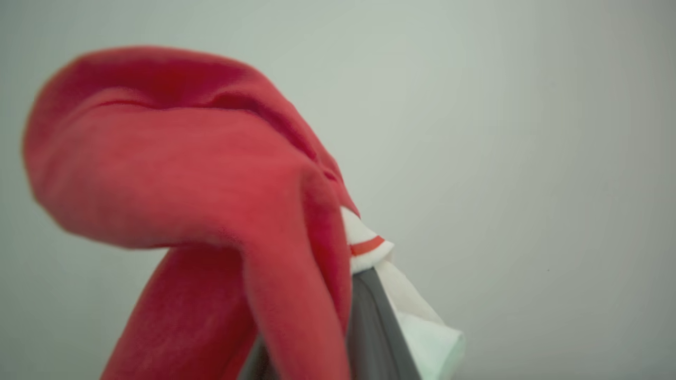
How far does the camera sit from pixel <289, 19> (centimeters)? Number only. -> 48
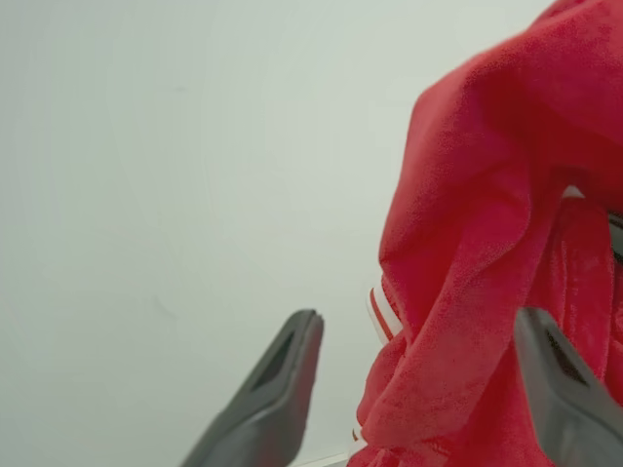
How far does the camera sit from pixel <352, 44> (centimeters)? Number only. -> 57
